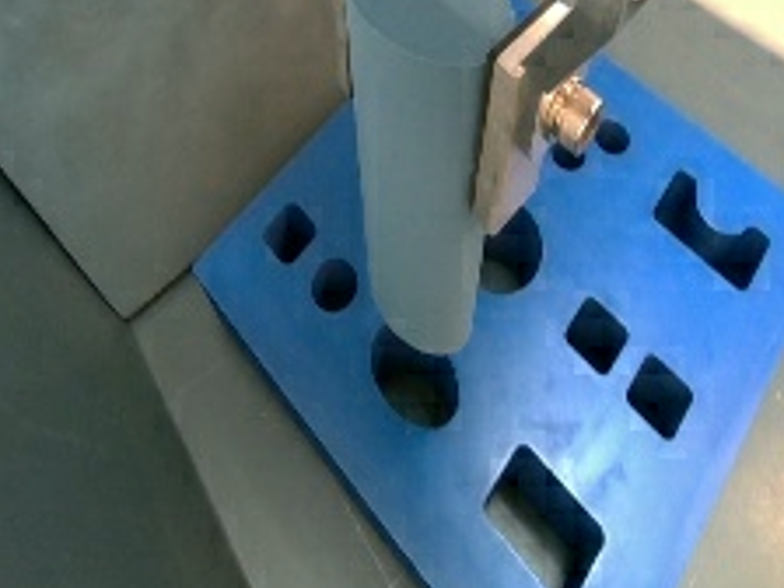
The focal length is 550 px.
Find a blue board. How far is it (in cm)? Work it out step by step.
Location: (593, 418)
Edges: (373, 512), (720, 146)
Size in the image = sqrt((720 - 373)**2 + (512 - 146)**2) = 504 px
True size ~ 23.0 cm
Distance = focal length * true size / size in the image = 550 * 23.0 / 504 = 25.1 cm
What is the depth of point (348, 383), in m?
0.248
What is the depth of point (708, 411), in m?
0.237
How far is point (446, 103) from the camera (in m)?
0.119
